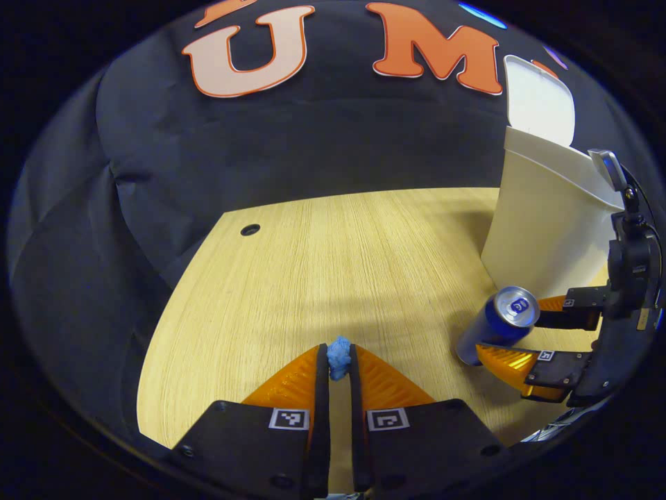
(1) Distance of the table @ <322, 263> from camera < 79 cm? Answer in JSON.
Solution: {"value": true}
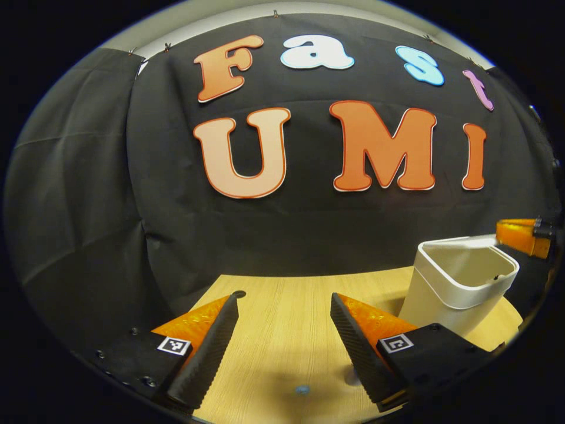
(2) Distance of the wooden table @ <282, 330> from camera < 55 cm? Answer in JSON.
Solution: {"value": true}
